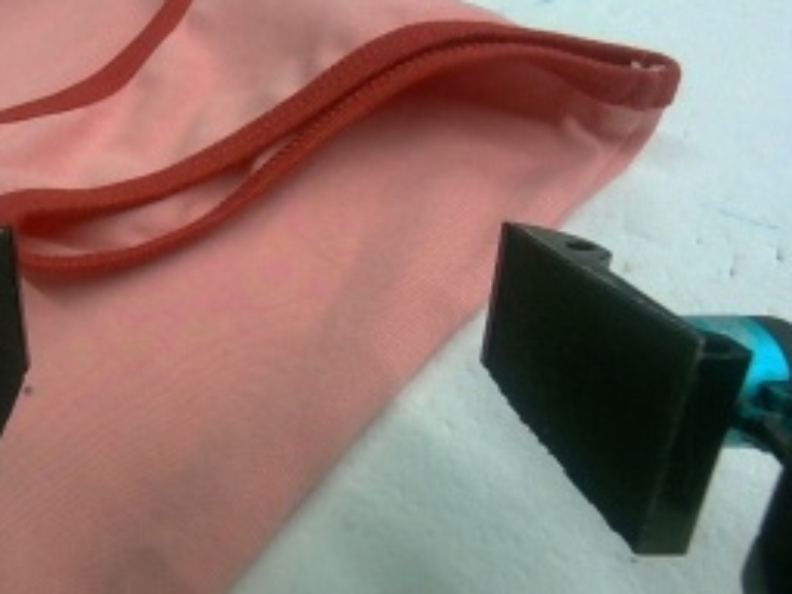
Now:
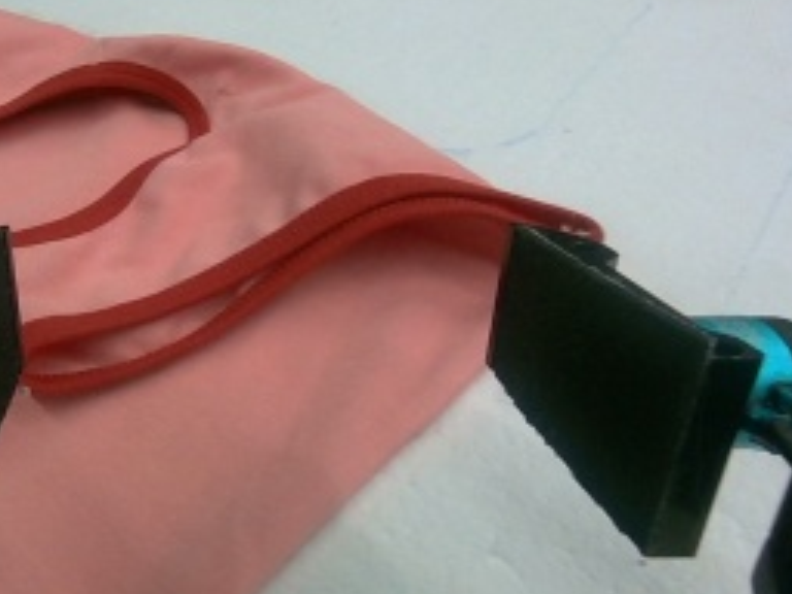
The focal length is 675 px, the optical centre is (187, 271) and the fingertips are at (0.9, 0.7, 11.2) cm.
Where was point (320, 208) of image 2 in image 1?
[344, 64]
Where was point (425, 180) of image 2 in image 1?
[463, 26]
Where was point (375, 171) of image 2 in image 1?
[406, 20]
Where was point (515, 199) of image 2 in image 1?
[570, 41]
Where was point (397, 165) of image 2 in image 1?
[430, 12]
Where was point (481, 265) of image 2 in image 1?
[530, 124]
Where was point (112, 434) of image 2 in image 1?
[123, 324]
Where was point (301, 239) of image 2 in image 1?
[325, 100]
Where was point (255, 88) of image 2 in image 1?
out of view
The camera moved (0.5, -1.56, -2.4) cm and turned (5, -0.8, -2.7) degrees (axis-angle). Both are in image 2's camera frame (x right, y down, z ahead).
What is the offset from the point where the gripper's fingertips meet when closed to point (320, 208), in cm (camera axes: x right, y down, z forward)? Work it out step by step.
Match in image 1: (344, 64)
Lens distortion: small
Without the rotation = (344, 64) rotated by (-5, 0.8, 2.7) degrees = (358, 134)
Parallax in y = 134 - 208 = -74 px
Pixels from centre = 134 - 271 = -137 px
Depth = (focal length * move down - pixels from centre * move ahead) / parallax = (675 * (-1.56) - (-137) * (-2.4)) / (-74) = (-1053 - 328.8) / (-74) = -1381.8 / (-74) = 18.7 cm
Right of the camera = (x - centre x) * depth / focal length = (320 - 187) * 18.7 / 675 = 3.7 cm
Down from the camera = (y - centre y) * depth / focal length = (208 - 271) * 18.7 / 675 = -1.7 cm
Offset = (right, down, depth) - fingertips = (3.7, -1.7, 18.7) - (0.9, 0.7, 11.2) = (2.8, -2.4, 7.5) cm
If I closed now, would that point be between the fingertips? no
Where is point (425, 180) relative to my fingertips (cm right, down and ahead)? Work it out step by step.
Match in image 1: (463, 26)
Lens distortion: small
Without the rotation = (463, 26) rotated by (-5, 0.8, 2.7) degrees = (476, 103)
Parallax in y = 103 - 180 = -77 px
Pixels from centre = 103 - 271 = -168 px
Depth = (focal length * move down - pixels from centre * move ahead) / parallax = (675 * (-1.56) - (-168) * (-2.4)) / (-77) = (-1053 - 403.2) / (-77) = -1456.2 / (-77) = 18.9 cm
Right of the camera = (x - centre x) * depth / focal length = (425 - 187) * 18.9 / 675 = 6.7 cm
Down from the camera = (y - centre y) * depth / focal length = (180 - 271) * 18.9 / 675 = -2.5 cm
Offset = (right, down, depth) - fingertips = (6.7, -2.5, 18.9) - (0.9, 0.7, 11.2) = (5.8, -3.2, 7.7) cm
If I closed now, would that point be between the fingertips? no
